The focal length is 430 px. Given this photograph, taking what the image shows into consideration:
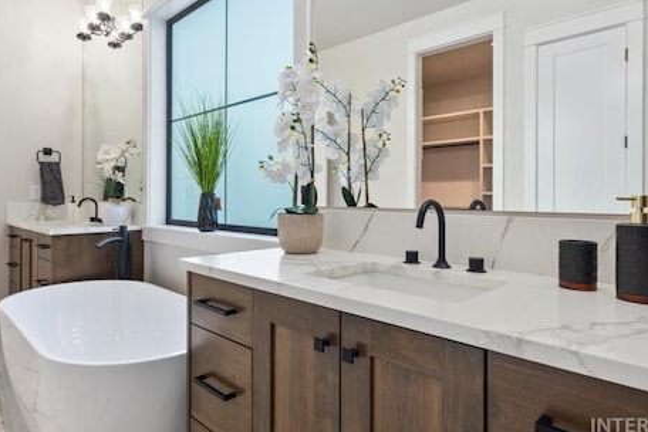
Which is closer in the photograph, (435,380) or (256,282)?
(435,380)

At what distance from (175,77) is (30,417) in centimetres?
224

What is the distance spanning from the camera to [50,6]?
3717 mm

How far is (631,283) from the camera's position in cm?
87

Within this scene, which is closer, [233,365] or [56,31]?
[233,365]

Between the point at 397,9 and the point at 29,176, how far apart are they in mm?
3544

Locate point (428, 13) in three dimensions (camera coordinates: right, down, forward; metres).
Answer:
(0.34, -0.67, 1.42)

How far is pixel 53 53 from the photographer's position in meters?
3.72

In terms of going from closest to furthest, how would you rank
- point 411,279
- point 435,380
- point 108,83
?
point 435,380, point 411,279, point 108,83

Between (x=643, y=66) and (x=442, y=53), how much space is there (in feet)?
1.79

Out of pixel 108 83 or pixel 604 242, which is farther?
pixel 108 83

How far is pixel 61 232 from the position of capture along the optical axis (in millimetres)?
2675

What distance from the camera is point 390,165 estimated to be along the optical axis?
1.53 metres

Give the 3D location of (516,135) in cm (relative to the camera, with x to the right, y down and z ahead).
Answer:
(54, -23, 122)

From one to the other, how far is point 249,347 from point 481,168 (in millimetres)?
840

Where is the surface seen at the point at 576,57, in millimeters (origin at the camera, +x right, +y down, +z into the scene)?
(643, -406, 1114)

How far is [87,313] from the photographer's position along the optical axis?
101 inches

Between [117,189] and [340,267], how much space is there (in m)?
2.54

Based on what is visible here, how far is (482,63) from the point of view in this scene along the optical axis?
4.23 feet

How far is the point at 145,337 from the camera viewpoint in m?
2.49

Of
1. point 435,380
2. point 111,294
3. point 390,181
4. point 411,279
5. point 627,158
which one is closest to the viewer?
point 435,380

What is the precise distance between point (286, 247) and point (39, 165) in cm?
322

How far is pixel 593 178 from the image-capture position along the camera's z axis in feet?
3.60
